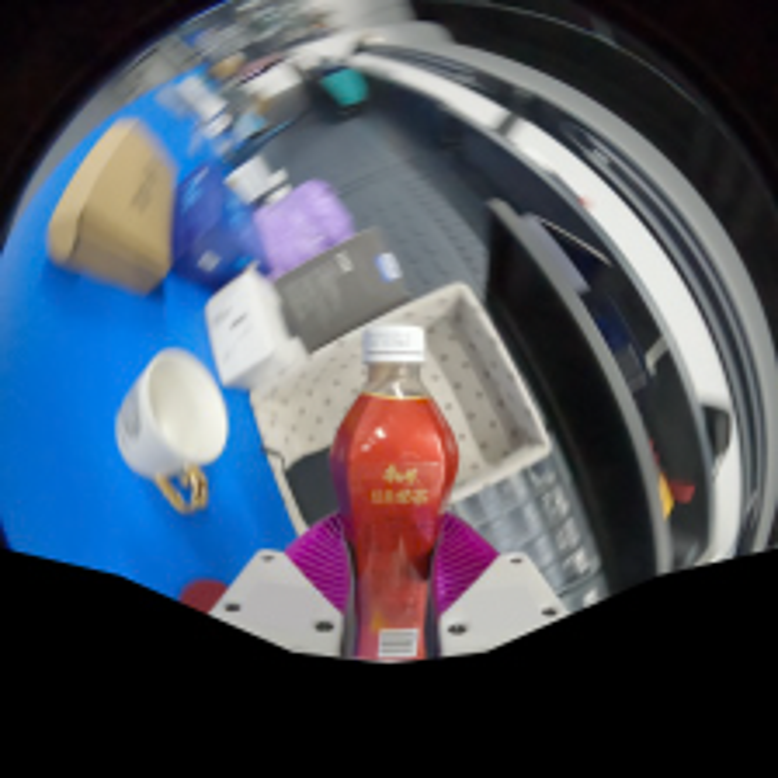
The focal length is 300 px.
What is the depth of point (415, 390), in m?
0.108
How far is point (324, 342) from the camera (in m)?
0.499
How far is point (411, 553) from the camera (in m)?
0.102
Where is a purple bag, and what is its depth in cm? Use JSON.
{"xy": [310, 220], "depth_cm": 51.3}
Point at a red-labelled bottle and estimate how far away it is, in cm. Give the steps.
Location: (394, 456)
Opposite edges: (338, 493), (446, 493)
Apparent size = 446 − 338 = 108 px
Physical size ≈ 3.8 cm
Depth = focal length × physical size ÷ apparent size = 300 × 3.8 ÷ 108 = 10.6 cm
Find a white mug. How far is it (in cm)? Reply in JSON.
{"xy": [171, 421], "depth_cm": 23.3}
